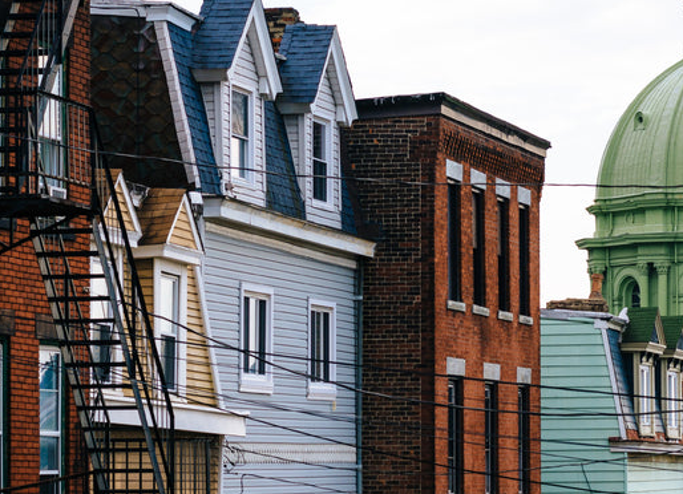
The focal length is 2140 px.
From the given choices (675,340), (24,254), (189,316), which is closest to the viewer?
(24,254)

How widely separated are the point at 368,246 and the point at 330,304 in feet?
5.03

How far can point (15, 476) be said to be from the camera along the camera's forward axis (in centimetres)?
2348

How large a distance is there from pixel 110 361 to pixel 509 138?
17.3 m

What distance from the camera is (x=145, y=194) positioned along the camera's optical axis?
2933 centimetres

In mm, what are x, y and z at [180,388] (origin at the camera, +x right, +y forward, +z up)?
(-2226, 29567, -1953)

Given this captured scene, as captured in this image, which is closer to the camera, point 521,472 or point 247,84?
point 247,84

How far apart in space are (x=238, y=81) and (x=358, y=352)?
6.16m

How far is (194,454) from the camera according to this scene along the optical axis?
2985cm

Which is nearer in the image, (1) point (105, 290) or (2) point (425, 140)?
(1) point (105, 290)

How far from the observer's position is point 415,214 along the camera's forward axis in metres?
37.0

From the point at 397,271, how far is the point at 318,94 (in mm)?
3628

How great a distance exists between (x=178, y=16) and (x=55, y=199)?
35.8ft

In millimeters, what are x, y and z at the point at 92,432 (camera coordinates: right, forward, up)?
(-2770, 23858, -2063)

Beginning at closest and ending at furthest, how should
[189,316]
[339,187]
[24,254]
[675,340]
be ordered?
[24,254], [189,316], [339,187], [675,340]

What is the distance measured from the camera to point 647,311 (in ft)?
165

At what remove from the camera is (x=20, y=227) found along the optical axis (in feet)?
77.0

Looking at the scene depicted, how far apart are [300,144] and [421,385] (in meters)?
4.88

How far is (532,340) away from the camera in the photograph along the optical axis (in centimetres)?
4299

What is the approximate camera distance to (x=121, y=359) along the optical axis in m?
28.9

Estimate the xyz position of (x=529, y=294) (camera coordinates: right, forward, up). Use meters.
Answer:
(3.78, 42.87, -0.95)

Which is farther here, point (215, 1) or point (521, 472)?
point (521, 472)

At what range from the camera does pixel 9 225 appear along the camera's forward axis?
2310cm
